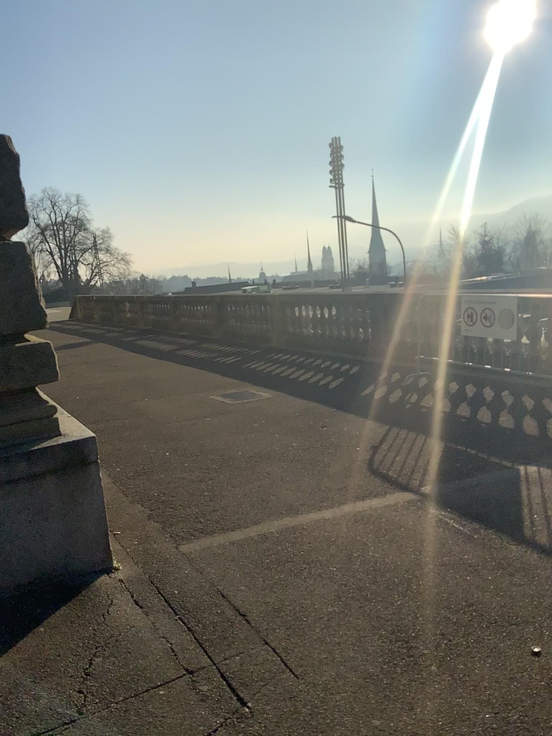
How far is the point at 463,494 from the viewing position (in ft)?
13.1

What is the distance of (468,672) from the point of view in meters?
2.24

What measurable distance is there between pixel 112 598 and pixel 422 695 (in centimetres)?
150

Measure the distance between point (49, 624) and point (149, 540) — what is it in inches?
33.2

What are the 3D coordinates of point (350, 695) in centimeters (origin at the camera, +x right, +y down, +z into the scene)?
(27, 119, 215)

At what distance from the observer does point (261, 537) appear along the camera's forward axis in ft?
11.2

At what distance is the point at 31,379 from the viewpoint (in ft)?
9.95

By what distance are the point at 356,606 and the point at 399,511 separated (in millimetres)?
1043

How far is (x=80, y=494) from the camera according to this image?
3.08 metres

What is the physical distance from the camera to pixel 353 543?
10.8 feet

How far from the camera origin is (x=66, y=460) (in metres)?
3.02

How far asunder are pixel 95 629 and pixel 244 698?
83 cm

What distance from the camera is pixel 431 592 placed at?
278cm

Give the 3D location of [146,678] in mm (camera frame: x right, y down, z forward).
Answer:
(-486, 1209, 2301)

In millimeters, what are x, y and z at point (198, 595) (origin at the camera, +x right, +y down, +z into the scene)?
(-359, 1108, 2854)

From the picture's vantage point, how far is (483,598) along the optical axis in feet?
8.91
